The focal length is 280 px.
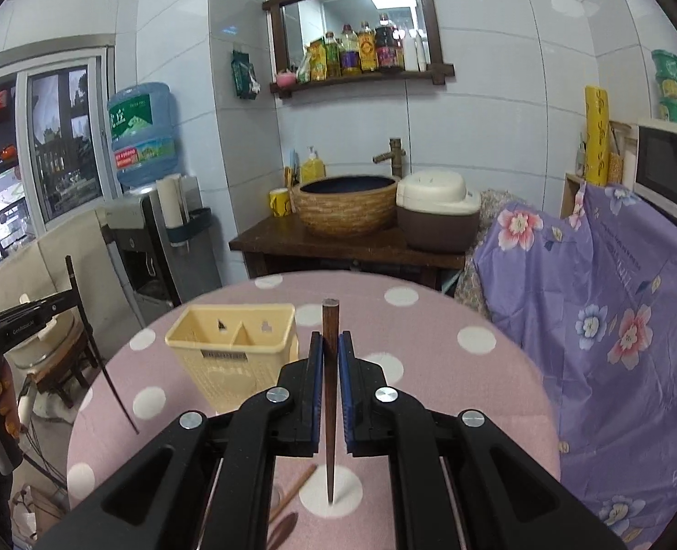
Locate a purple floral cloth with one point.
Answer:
(604, 331)

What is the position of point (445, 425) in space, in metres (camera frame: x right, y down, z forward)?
(0.031, 0.044, 0.069)

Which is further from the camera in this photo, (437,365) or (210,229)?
(210,229)

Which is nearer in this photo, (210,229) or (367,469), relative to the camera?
(367,469)

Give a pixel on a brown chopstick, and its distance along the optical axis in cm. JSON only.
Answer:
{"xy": [330, 321], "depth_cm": 12.2}

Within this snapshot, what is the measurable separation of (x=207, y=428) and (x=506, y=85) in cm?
124.1

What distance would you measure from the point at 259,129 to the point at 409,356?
1055mm

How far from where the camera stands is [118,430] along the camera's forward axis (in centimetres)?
29.0

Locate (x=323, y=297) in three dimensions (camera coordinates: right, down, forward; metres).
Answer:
(-0.032, 0.047, 0.598)

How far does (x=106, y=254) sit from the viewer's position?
0.875 m

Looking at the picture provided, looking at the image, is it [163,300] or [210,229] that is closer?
[163,300]

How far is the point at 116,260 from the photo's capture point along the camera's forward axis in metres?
0.927

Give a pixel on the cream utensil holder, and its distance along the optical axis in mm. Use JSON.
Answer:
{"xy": [233, 353], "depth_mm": 257}

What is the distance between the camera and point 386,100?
3.145ft

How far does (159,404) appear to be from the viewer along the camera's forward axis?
35.1 centimetres

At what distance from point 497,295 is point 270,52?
1329mm

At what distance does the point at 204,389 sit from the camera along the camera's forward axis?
0.302 metres

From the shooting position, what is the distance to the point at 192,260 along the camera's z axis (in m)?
0.995

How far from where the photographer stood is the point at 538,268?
1.930 ft

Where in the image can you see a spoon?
[284, 530]

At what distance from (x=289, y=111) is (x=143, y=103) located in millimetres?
653
